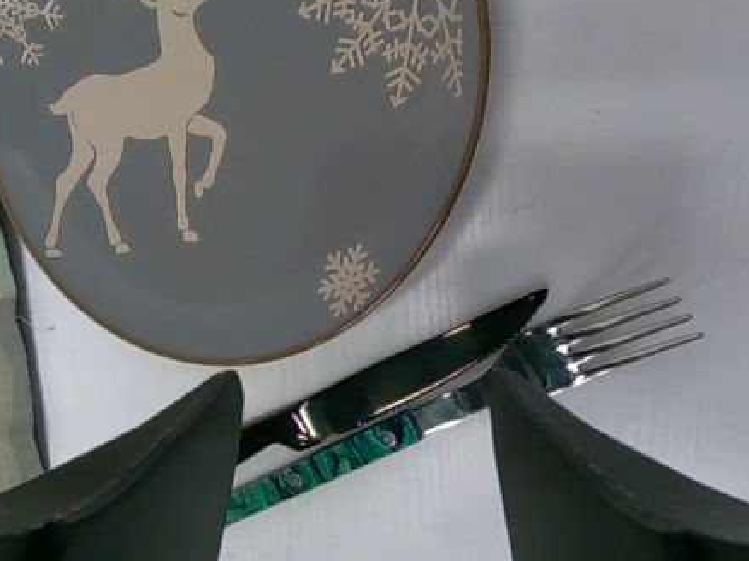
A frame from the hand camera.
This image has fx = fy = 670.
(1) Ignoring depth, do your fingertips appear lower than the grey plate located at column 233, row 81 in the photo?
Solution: Yes.
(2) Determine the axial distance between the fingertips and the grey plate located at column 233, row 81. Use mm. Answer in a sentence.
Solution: Along the tool axis, the grey plate located at column 233, row 81 sits beyond the tool tip by 145 millimetres.
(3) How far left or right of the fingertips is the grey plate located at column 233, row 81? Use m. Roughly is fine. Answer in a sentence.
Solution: The lateral shift required before the jaws line up with the grey plate located at column 233, row 81 is 0.05 metres left.
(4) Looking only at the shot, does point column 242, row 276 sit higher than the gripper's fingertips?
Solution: Yes.
